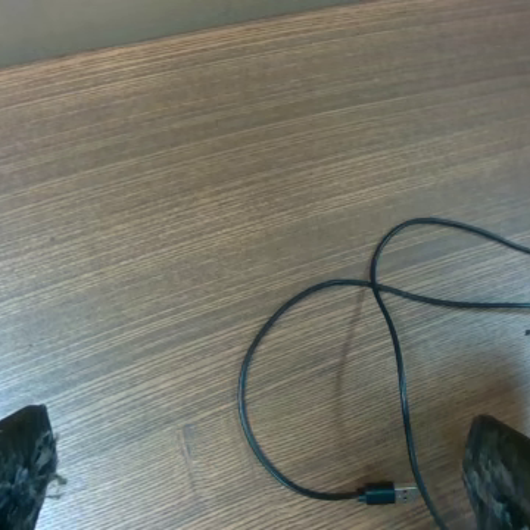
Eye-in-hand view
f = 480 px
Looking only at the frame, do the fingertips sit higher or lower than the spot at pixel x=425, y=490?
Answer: higher
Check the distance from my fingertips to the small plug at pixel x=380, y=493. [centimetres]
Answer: 22.2 cm
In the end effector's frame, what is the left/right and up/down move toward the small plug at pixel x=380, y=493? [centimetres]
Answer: right 6.8 cm, then down 17.2 cm
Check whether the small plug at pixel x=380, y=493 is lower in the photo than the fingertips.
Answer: yes
